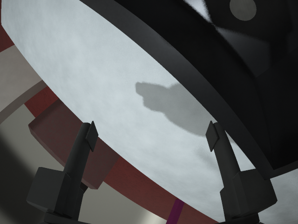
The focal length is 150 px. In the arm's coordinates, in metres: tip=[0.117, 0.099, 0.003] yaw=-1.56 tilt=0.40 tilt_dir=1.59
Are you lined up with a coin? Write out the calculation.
Coin: at (243, 9)
Where the gripper would land: (175, 88)
Error right in the image ~ 0.047 m
Error up in the image ~ 0.083 m
Image right, in the arm's axes = (cos(yaw), sin(yaw)) = (cos(-1.56), sin(-1.56)) = (0.011, -1.000)
Image up, in the arm's axes = (-sin(yaw), cos(yaw)) = (1.000, 0.011)
Move = error right * image right + error up * image up = 0.047 * (0.011, -1.000) + 0.083 * (1.000, 0.011) = (0.084, -0.046) m
New position = tip + move = (0.117, 0.099) + (0.084, -0.046) = (0.201, 0.053) m
Distance to move = sqrt(0.084**2 + (-0.046)**2) = 0.096 m
Lined up (within 0.02 m)? 0.096 >= 0.02, so no
